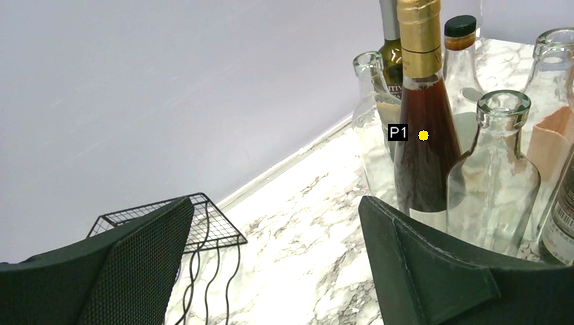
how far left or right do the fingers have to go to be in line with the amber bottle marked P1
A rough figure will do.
Right 13 cm

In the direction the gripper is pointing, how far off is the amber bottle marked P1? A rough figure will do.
12 cm

